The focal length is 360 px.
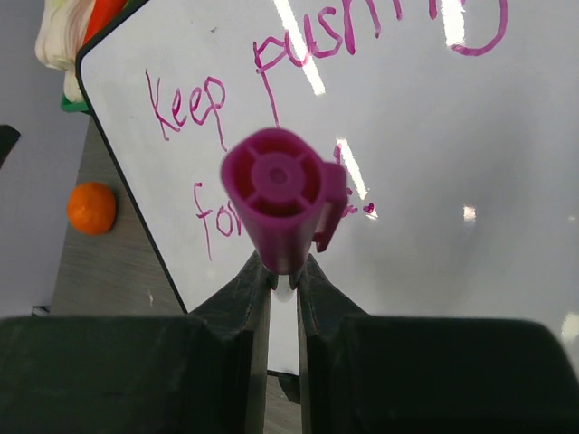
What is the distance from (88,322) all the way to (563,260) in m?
0.181

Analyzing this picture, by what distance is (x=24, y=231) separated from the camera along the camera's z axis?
66.6 centimetres

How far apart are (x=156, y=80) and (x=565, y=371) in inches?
10.24

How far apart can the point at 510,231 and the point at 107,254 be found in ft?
1.847

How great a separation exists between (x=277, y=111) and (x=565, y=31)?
0.128 m

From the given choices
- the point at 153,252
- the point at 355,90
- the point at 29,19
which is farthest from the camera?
the point at 29,19

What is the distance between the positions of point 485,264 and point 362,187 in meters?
0.071

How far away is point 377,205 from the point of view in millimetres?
189

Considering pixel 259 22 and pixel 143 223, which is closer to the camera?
pixel 259 22

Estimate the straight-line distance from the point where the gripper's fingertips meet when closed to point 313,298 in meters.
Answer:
0.058

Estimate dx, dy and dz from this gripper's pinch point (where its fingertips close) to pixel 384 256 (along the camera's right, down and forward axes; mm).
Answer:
(56, 4, 50)

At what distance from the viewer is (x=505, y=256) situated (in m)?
0.164

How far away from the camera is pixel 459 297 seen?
0.185 metres

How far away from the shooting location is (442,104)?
0.153m

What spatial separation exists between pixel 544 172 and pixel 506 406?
145 millimetres

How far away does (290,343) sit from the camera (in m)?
0.276

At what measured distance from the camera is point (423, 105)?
0.515ft

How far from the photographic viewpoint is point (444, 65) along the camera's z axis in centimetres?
14.7

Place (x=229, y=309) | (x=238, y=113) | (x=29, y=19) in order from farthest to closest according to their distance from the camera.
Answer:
(x=29, y=19) > (x=238, y=113) > (x=229, y=309)

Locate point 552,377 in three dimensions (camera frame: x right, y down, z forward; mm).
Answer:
(23, 14, 31)

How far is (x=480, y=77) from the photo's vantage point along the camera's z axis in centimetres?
14.1

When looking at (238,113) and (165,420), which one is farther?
(238,113)

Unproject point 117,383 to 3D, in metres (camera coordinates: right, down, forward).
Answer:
(-0.015, 0.015, 0.030)

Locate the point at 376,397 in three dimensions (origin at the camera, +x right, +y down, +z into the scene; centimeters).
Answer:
(0.7, 1.6, 3.0)

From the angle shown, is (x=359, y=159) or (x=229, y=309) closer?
(x=229, y=309)

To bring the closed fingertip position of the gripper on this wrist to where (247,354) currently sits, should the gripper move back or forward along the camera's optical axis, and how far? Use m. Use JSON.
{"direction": "back", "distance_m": 0.093}

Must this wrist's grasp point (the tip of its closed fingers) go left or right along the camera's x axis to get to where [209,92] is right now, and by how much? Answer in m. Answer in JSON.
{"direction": "left", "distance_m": 0.048}
